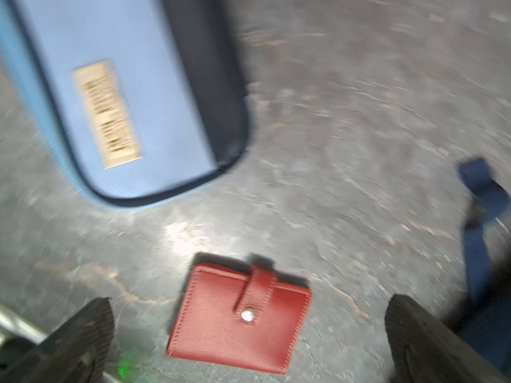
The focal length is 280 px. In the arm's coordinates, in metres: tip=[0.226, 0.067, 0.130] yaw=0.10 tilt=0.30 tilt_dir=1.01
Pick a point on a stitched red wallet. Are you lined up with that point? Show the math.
Stitched red wallet: pixel (231, 332)
Where the gripper would land: (215, 189)
Error right in the picture ≈ 0.009 m
Error up in the picture ≈ -0.110 m
Picture right, in the arm's axes = (cos(yaw), sin(yaw)) = (cos(0.10), sin(0.10)) = (0.995, 0.100)
Picture up, in the arm's axes = (-sin(yaw), cos(yaw)) = (-0.100, 0.995)
Move = error right × picture right + error up × picture up = 0.009 × (0.995, 0.100) + (-0.110) × (-0.100, 0.995) = (0.020, -0.109) m
Target = tip + move = (0.226, 0.067) + (0.020, -0.109) = (0.246, -0.042) m
Distance to move = √(0.020² + (-0.109)²) = 0.111 m
Lined up (within 0.02 m)? 0.111 ≥ 0.02, so no
